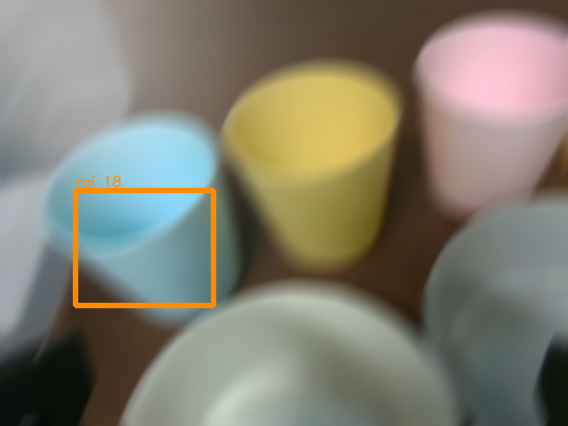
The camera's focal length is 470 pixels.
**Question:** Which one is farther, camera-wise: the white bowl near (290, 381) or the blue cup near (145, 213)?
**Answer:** I think the blue cup.

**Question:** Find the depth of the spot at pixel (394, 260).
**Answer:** About 10in.

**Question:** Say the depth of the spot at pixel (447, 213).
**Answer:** About 10in.

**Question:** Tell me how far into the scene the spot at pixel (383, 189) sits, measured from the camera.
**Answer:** 9in or so.

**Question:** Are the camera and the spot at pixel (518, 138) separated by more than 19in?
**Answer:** No.

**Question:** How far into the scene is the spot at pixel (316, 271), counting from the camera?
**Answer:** 10in, roughly.

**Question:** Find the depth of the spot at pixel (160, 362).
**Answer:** That's 7in.

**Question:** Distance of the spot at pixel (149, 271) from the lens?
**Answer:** Its depth is about 8in.

